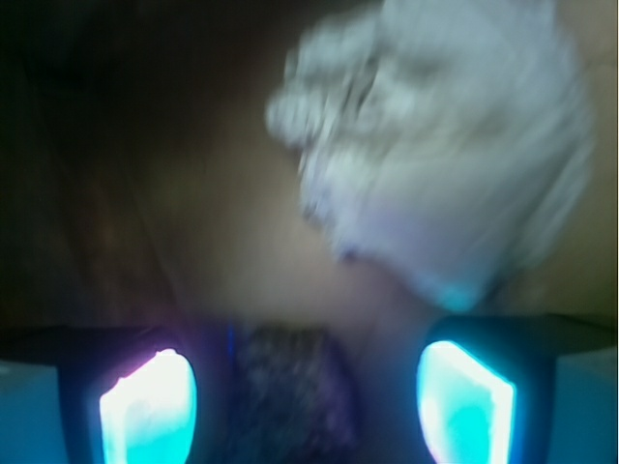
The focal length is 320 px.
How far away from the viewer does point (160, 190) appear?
0.300 ft

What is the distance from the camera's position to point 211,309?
0.090 metres

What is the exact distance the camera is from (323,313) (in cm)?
8.4

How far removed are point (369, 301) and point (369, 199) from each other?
1.02 inches

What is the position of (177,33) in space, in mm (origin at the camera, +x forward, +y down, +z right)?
(87, -58, -33)

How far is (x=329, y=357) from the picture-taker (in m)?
0.084

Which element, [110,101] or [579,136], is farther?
[110,101]

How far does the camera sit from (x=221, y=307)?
90 mm

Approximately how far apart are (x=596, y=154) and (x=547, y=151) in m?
0.013

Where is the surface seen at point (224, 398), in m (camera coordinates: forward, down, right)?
(0.091, 0.047, -0.020)

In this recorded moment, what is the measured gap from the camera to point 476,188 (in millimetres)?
75

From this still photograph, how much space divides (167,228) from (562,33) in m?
0.115

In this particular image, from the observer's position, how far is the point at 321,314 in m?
0.084

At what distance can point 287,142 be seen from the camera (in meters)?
0.084

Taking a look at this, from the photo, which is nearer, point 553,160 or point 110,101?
point 553,160

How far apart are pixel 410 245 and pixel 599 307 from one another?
0.049 metres

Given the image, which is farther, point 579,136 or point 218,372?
point 218,372

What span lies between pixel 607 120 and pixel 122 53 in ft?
0.429

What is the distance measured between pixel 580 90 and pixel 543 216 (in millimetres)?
32

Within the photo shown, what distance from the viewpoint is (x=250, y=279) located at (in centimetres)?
8.8

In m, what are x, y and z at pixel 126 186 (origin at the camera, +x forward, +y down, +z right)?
(0.093, -0.015, -0.050)
